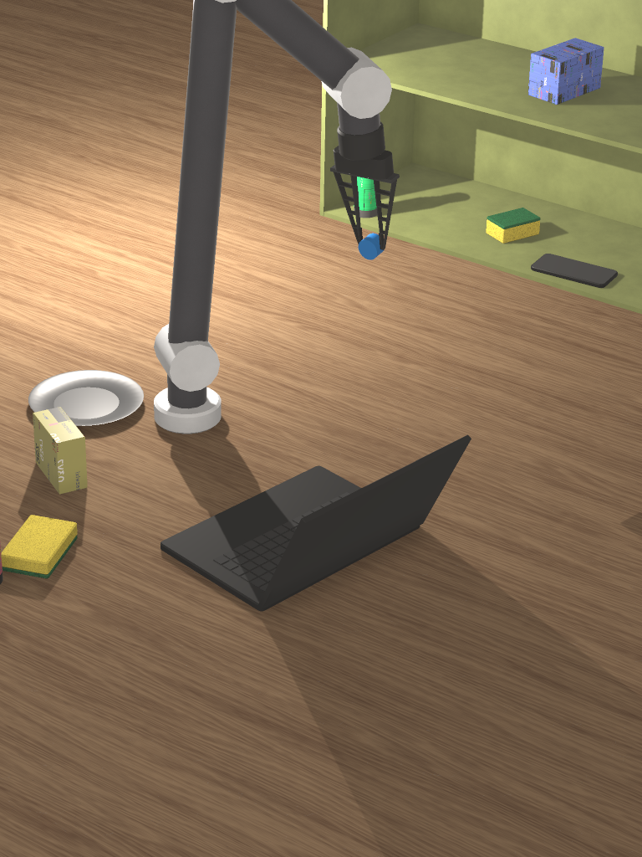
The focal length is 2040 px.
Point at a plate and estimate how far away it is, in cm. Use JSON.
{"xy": [88, 396], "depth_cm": 326.6}
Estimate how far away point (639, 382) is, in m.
3.344
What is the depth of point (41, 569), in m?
2.818
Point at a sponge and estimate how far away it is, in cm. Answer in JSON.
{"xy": [38, 546], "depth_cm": 284.5}
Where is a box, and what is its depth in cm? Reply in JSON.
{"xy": [60, 450], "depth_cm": 298.0}
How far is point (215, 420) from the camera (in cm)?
318.8
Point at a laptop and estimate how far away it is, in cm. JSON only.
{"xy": [320, 538], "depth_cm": 270.1}
